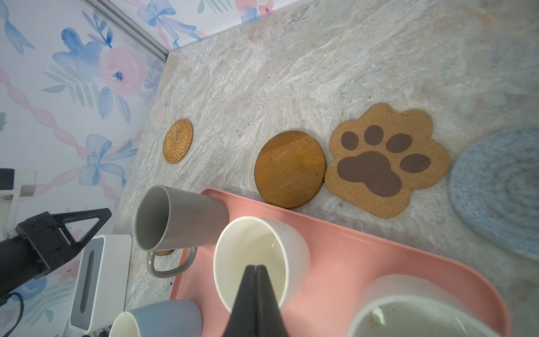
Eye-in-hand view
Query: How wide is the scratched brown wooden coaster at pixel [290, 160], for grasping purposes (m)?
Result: 0.108 meters
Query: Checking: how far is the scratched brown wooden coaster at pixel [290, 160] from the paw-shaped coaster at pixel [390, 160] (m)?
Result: 0.119 meters
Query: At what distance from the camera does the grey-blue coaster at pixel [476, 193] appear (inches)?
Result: 6.8 inches
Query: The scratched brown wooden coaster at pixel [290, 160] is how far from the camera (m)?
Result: 0.276 meters
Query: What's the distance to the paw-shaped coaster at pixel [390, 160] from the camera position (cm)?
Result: 21.3 centimeters
